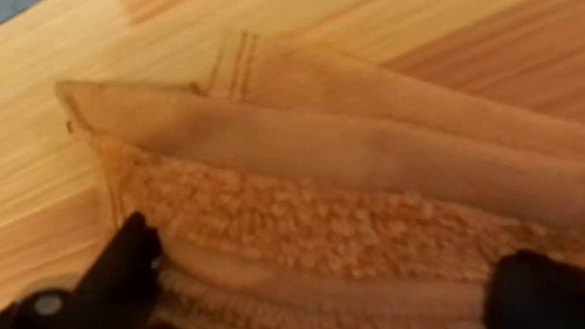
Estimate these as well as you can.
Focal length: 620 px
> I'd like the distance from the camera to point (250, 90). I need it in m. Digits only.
0.134
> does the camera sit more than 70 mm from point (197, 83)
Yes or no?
yes
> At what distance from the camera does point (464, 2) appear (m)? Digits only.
0.125
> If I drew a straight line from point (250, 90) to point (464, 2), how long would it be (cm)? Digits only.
4.6
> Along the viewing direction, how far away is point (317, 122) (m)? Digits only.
0.131
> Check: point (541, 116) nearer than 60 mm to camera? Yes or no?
no
